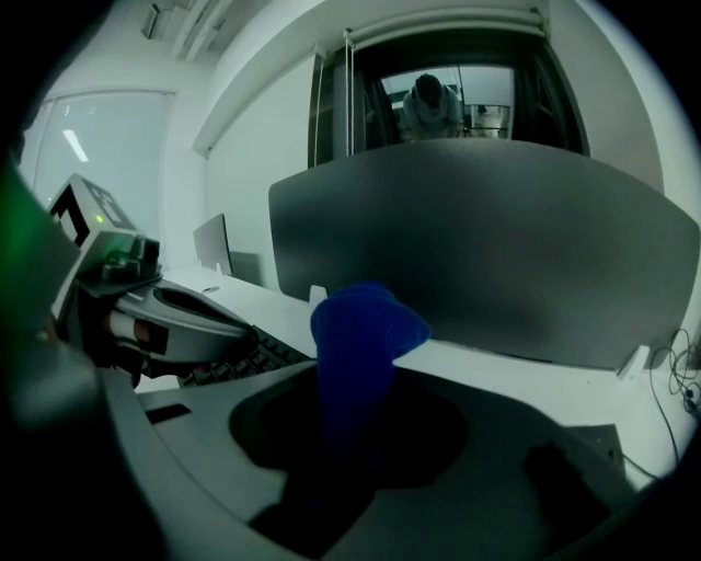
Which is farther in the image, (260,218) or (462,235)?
(260,218)

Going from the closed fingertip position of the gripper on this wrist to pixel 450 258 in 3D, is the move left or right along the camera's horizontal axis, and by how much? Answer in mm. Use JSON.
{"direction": "right", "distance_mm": 118}

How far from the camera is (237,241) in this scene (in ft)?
2.74

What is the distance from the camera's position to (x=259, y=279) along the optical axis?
78.0 cm

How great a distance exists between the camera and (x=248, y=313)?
32.1 cm

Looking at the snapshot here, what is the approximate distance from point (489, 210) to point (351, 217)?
166 mm

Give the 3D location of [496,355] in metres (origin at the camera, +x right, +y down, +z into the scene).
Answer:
(0.203, 0.104, 0.174)

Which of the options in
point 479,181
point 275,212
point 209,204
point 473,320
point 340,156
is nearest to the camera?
point 479,181

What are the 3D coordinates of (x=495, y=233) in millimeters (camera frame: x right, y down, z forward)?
(148, -49, 134)

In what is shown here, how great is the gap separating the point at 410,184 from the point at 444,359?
0.22m

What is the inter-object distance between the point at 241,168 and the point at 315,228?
849 millimetres

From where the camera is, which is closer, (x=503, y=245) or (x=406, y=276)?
(x=503, y=245)

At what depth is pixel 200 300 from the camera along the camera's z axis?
0.12m

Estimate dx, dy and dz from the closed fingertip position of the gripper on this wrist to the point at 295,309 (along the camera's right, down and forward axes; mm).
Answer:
(-111, 7, 228)

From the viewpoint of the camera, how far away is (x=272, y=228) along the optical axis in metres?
0.32

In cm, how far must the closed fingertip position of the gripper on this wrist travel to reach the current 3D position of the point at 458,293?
15.3

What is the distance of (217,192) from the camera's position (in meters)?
0.90

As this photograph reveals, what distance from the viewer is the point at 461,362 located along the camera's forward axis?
17.9cm

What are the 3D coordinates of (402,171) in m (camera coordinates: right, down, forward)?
(0.059, -0.127, 0.165)

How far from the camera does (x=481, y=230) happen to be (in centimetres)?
14.1

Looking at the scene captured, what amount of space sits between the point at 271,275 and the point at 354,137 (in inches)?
24.96

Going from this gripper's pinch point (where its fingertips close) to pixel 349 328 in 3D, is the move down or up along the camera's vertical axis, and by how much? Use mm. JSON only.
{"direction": "up", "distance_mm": 32}

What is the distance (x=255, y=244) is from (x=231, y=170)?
53.5cm

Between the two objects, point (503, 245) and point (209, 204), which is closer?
point (503, 245)

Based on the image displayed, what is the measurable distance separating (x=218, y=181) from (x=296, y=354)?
4.434 feet

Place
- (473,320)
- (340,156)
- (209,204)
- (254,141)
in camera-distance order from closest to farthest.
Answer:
(473,320) < (340,156) < (254,141) < (209,204)

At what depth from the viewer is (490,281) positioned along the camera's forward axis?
0.489 ft
